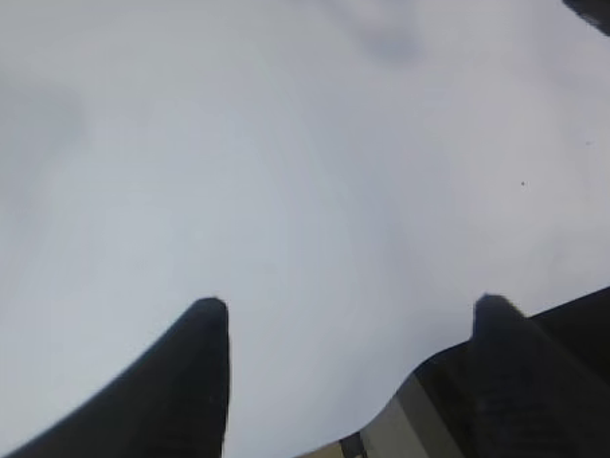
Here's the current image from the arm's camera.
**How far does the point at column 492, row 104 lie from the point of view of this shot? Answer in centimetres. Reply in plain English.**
The point at column 492, row 104 appears at a camera distance of 33.5 cm.

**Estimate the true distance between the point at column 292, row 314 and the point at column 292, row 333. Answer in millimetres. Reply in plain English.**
The distance separating the point at column 292, row 314 and the point at column 292, row 333 is roughly 10 mm.

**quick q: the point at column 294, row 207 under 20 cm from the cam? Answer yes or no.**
no

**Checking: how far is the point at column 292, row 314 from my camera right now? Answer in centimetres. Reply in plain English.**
Relative to the camera, the point at column 292, row 314 sits at a depth of 34.8 cm.

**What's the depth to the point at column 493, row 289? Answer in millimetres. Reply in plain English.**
The point at column 493, row 289 has a depth from the camera of 352 mm.

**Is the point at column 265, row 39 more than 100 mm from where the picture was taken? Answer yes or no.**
yes

